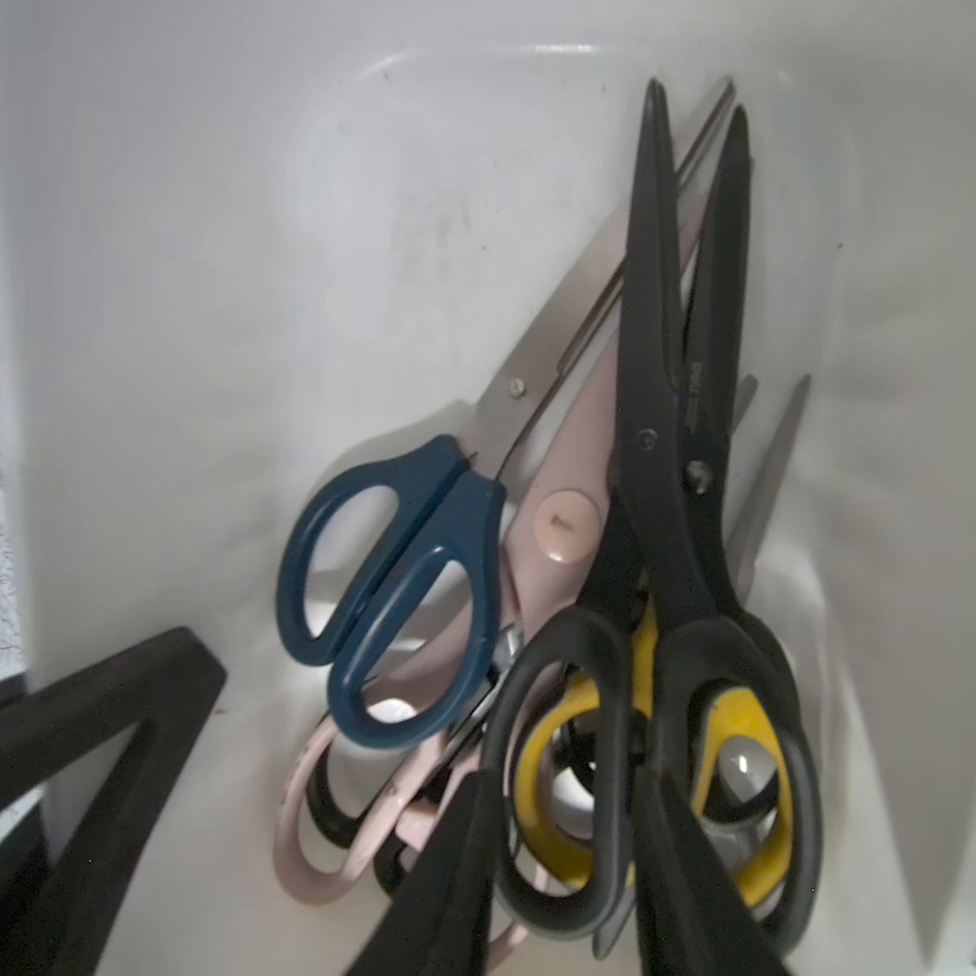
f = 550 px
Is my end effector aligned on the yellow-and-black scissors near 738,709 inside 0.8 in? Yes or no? no
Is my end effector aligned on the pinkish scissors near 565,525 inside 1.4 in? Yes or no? yes
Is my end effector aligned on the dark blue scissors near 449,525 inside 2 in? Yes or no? yes
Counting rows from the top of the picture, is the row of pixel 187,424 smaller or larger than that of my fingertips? smaller
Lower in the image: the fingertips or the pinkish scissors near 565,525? the fingertips
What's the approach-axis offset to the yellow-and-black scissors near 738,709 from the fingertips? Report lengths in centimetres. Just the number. 1.6
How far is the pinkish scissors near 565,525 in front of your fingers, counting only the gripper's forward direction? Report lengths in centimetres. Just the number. 4.9
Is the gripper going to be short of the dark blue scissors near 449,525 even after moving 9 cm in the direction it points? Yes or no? no
